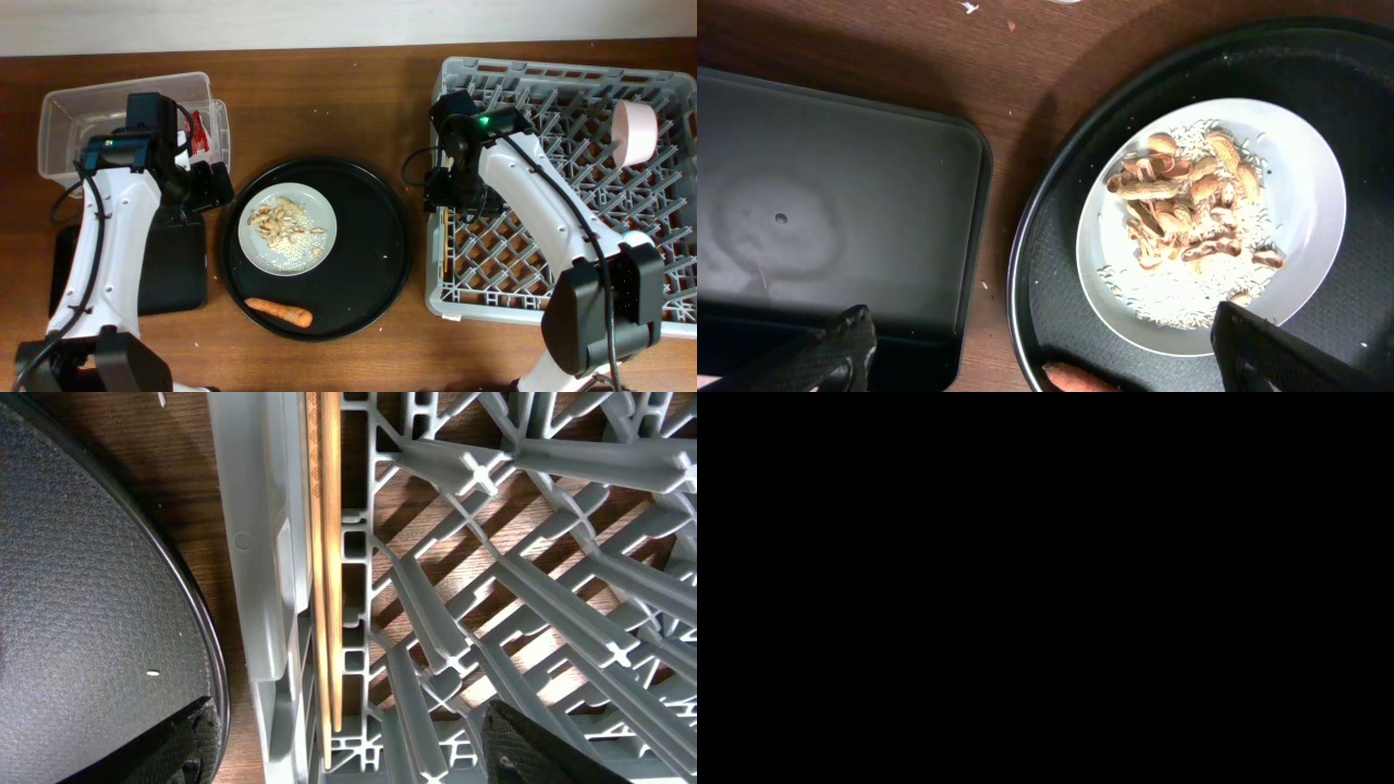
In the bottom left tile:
Do I correct left or right to get aligned with the dishwasher rack at 261,555? Answer in JSON. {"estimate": "left"}
Determine how far the end effector tips are from the chopsticks at 324,555. Give it in centimeters. Answer in JSON. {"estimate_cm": 8.3}
